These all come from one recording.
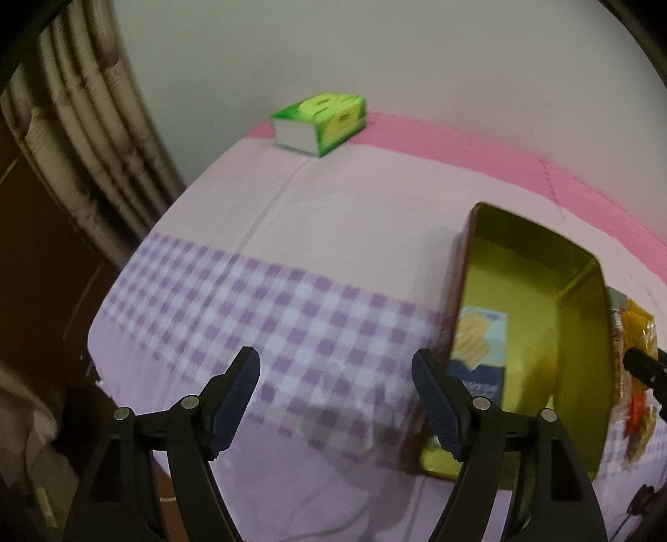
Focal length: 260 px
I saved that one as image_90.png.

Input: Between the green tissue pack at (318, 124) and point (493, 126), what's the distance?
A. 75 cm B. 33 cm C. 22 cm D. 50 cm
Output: B
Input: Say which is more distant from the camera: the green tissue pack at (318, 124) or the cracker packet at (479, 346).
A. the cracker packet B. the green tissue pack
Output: B
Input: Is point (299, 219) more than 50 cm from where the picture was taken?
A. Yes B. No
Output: B
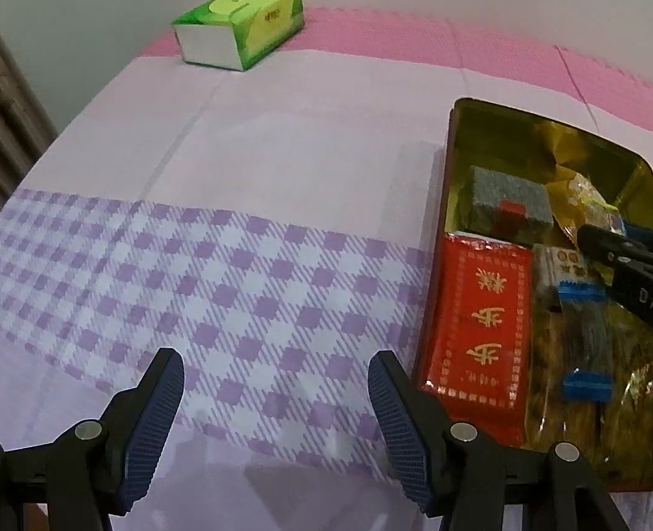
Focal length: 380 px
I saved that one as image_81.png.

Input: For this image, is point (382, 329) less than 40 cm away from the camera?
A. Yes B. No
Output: A
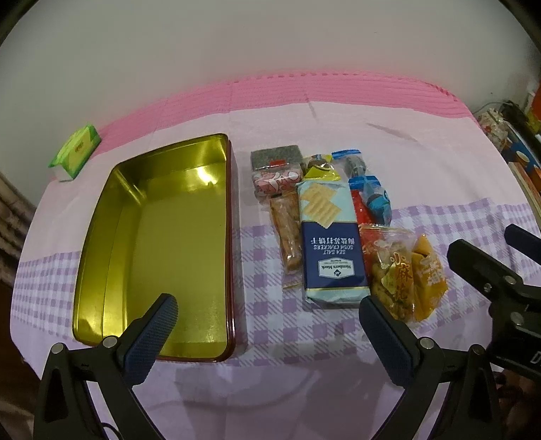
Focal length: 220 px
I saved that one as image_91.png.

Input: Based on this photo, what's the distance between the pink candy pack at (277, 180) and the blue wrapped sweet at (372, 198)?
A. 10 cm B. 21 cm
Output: A
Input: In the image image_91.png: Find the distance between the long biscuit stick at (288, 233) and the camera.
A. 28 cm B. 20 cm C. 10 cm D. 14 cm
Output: B
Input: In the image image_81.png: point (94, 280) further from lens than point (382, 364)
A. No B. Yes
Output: B
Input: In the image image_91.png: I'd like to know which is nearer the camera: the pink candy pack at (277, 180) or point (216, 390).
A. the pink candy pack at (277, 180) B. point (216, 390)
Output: B
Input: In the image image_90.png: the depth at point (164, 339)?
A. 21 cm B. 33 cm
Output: A
